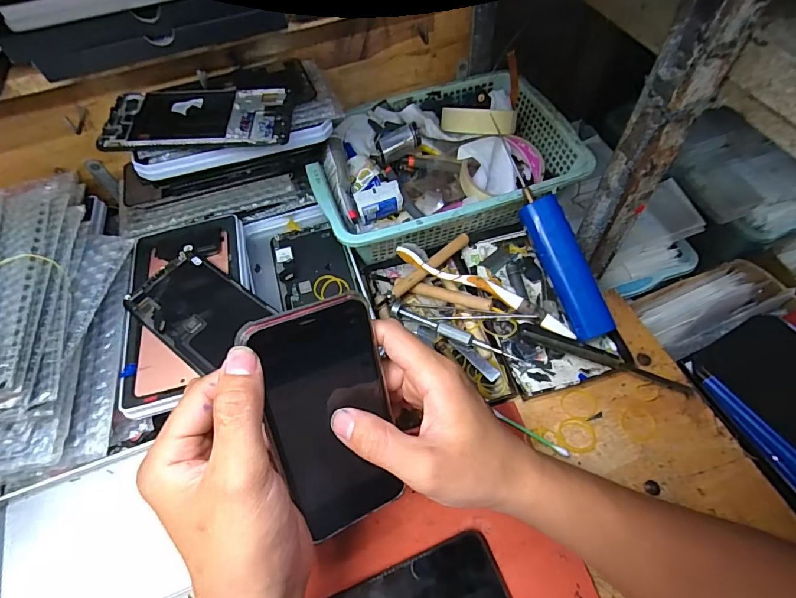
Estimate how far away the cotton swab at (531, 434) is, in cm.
34.2
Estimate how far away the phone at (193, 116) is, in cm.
35.7
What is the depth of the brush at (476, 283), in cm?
39.8
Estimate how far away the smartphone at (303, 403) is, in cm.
25.6
